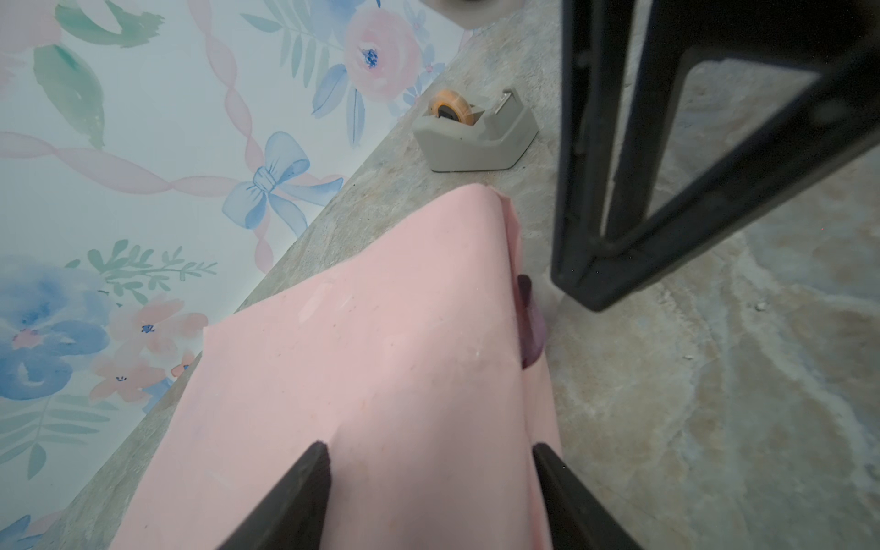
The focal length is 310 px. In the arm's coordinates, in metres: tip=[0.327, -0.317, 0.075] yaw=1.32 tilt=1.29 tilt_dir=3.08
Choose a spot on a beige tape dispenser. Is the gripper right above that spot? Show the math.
Beige tape dispenser: at (475, 138)
Going straight down, the gripper lands at: (430, 460)
Gap right in the image ≈ 0.029 m
Gap up in the image ≈ 0.246 m
Image right, in the arm's axes = (cos(yaw), sin(yaw)) = (cos(1.32), sin(1.32)) = (0.248, 0.969)
Image up, in the arm's axes = (-sin(yaw), cos(yaw)) = (-0.969, 0.248)
Move = gap right × image right + gap up × image up = 0.029 × (0.248, 0.969) + 0.246 × (-0.969, 0.248) = (-0.231, 0.089) m
New position = tip + move = (0.327, -0.317) + (-0.231, 0.089) = (0.096, -0.228) m
Length of the move = √((-0.231)² + 0.089²) = 0.248 m
Lined up (within 0.02 m)? 0.248 ≥ 0.02, so no
